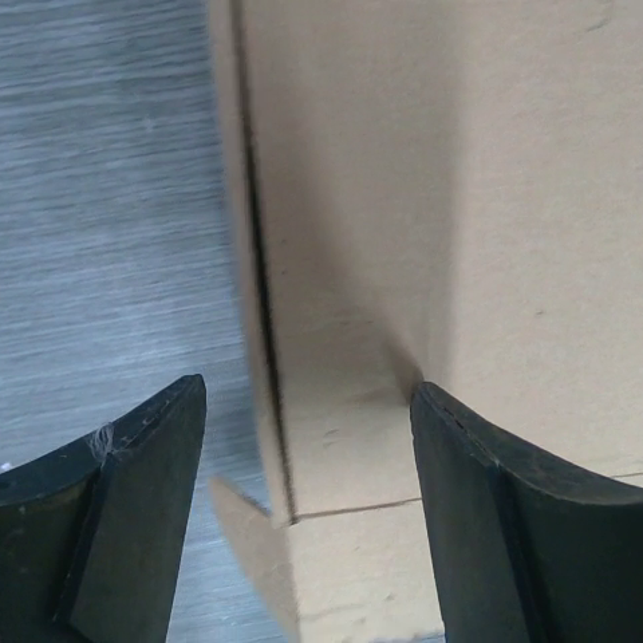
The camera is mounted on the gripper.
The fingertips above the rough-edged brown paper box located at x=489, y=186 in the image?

No.

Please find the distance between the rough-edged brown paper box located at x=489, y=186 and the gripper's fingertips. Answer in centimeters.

Something like 7.4 centimeters.

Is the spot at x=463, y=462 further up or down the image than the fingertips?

In the image, the spot at x=463, y=462 appears further down.

